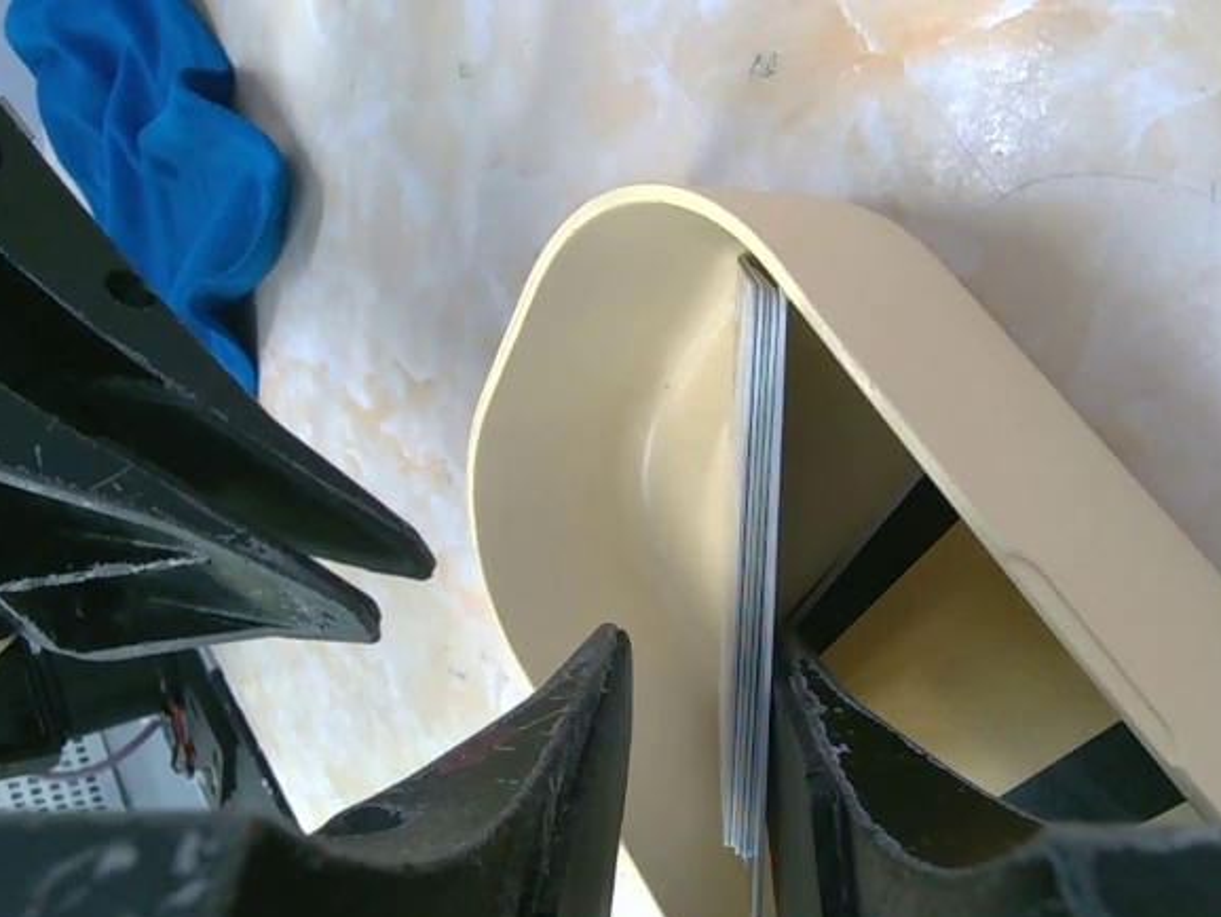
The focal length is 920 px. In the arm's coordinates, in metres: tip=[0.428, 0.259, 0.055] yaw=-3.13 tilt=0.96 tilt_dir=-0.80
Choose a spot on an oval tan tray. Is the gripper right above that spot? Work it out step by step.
Oval tan tray: at (603, 463)
Where the gripper would land: (824, 593)
Offset right in the image ≈ -0.044 m
Offset up in the image ≈ 0.022 m
Image right, in the arm's axes = (cos(yaw), sin(yaw)) = (cos(-3.13), sin(-3.13)) = (-1.000, -0.012)
Image up, in the arm's axes = (-sin(yaw), cos(yaw)) = (0.012, -1.000)
Move = offset right · image right + offset up · image up = -0.044 · (-1.000, -0.012) + 0.022 · (0.012, -1.000) = (0.044, -0.021) m
New position = tip + move = (0.428, 0.259) + (0.044, -0.021) = (0.472, 0.238) m
Distance to move = √(0.044² + (-0.021)²) = 0.049 m
Lined up (within 0.02 m)? 0.049 ≥ 0.02, so no
